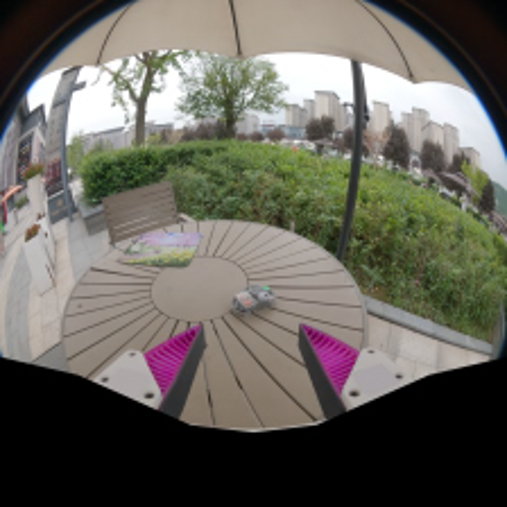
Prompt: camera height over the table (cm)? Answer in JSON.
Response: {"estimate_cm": 32.9}

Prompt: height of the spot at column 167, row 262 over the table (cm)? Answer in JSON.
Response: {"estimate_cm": 0.0}

